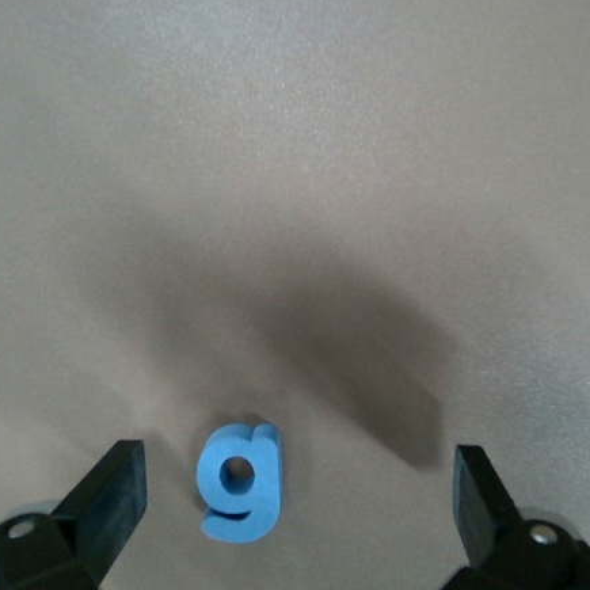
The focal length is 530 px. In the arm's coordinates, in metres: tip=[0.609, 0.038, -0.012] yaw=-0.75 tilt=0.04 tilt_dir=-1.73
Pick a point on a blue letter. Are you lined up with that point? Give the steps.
Blue letter: at (243, 509)
Going straight down, the gripper lands at: (300, 468)
Offset right in the image ≈ -0.016 m
Offset up in the image ≈ -0.003 m
Image right, in the arm's axes = (cos(yaw), sin(yaw)) = (cos(-0.75), sin(-0.75)) = (0.732, -0.682)
Image up, in the arm's axes = (-sin(yaw), cos(yaw)) = (0.682, 0.732)
Move = offset right · image right + offset up · image up = -0.016 · (0.732, -0.682) + (-0.003) · (0.682, 0.732) = (-0.014, 0.009) m
Target = tip + move = (0.609, 0.038) + (-0.014, 0.009) = (0.595, 0.047) m
Distance to move = √((-0.014)² + 0.009²) = 0.017 m
Lined up (within 0.02 m)? 0.017 < 0.02, so yes
